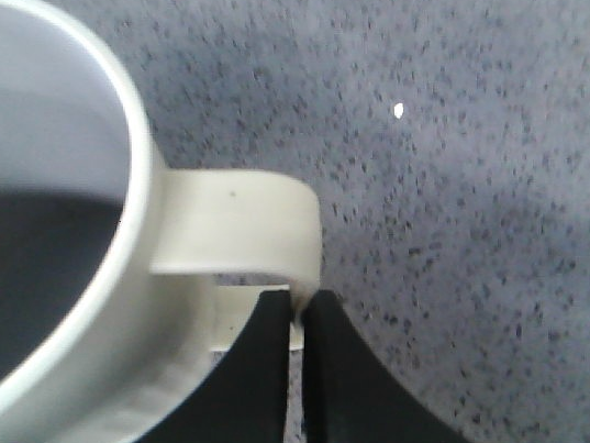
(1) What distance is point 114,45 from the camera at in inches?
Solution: 9.3 inches.
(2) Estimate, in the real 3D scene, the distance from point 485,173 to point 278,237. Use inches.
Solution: 5.2 inches.
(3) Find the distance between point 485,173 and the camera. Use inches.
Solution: 7.9 inches.
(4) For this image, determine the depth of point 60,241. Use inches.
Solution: 6.4 inches.
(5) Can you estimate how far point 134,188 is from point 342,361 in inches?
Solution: 1.6 inches.
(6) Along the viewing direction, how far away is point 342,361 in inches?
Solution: 3.3 inches.
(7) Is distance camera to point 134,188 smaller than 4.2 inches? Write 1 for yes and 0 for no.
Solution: 1
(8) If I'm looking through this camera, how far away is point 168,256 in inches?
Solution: 3.5 inches.
